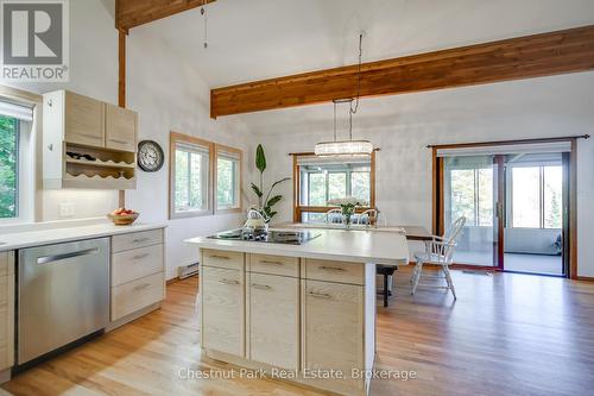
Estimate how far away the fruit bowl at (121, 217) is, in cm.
283.0
